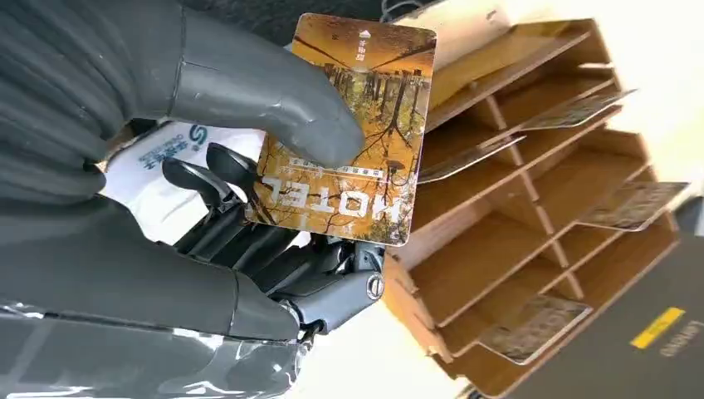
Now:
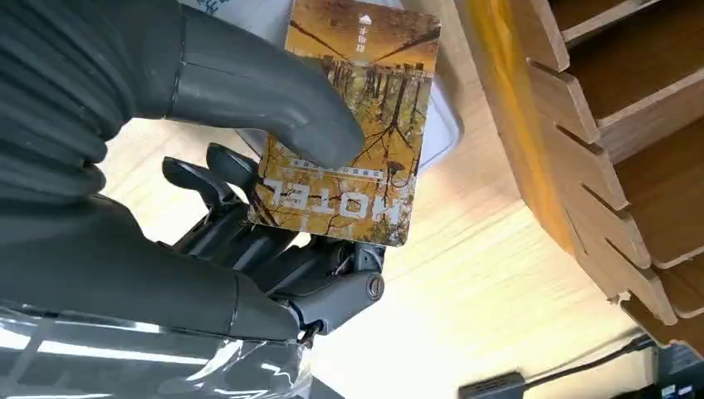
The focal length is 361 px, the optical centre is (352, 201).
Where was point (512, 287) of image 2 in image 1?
[373, 363]
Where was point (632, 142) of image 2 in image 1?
[424, 250]
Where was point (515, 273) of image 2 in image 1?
[374, 351]
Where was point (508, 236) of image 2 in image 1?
[365, 320]
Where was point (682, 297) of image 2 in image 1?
[452, 343]
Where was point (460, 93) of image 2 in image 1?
hidden
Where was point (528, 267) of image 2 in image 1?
[383, 344]
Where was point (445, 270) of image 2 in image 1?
[318, 354]
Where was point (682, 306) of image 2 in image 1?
[452, 349]
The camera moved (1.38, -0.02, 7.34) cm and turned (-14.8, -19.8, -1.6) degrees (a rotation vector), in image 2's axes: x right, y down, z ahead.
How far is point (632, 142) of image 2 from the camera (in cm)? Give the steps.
Same point in image 1: (424, 250)
Lens distortion: small
Without the rotation = (424, 250) rotated by (14.8, 19.8, 1.6) degrees = (570, 160)
Disparity in x = 570 - 632 = -62 px
Pixels from centre = 570 - 352 = 218 px
Depth = (focal length * move right - pixels from centre * move ahead) / disparity = (361 * 1.38 - 218 * 7.34) / (-62) = (498.18 - 1600.12) / (-62) = -1101.94 / (-62) = 17.8 cm
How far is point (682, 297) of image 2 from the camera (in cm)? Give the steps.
Same point in image 1: (452, 343)
Lens distortion: small
Without the rotation = (452, 343) rotated by (14.8, 19.8, 1.6) degrees = (590, 262)
Disparity in x = 590 - 682 = -92 px
Pixels from centre = 590 - 352 = 238 px
Depth = (focal length * move right - pixels from centre * move ahead) / disparity = (361 * 1.38 - 238 * 7.34) / (-92) = (498.18 - 1746.92) / (-92) = -1248.74 / (-92) = 13.6 cm
